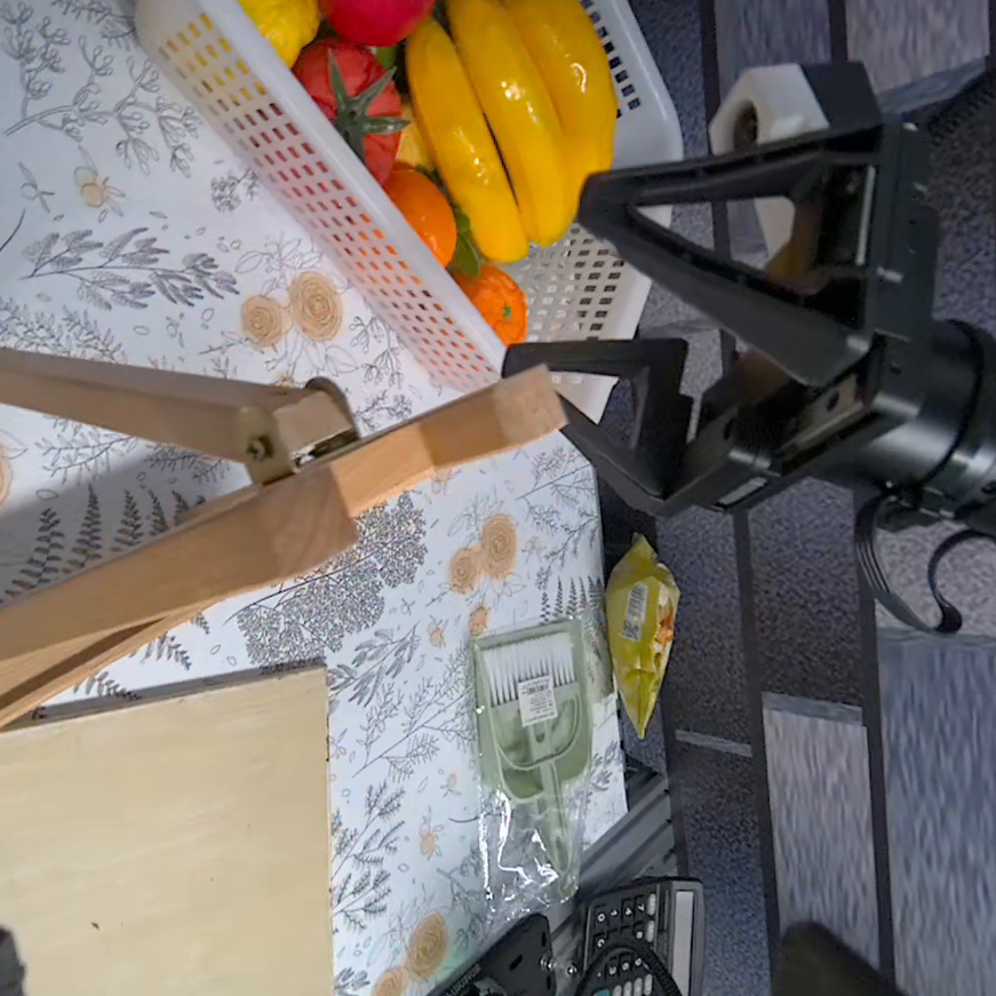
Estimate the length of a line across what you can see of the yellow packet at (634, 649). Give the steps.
Real size ≈ 14.8 cm
Edges: (625, 715), (649, 543)
Size in the image = sqrt((649 - 625)^2 + (715 - 543)^2) = 174 px
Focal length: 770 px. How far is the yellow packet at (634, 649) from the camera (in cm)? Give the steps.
Depth = focal length * real size / size in the image = 770 * 14.8 / 174 = 65.5 cm
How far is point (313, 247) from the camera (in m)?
0.460
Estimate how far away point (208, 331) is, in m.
0.412
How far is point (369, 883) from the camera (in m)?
0.494
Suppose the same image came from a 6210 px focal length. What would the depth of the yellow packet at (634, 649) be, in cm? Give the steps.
Depth = focal length * real size / size in the image = 6210 * 14.8 / 174 = 528.2 cm
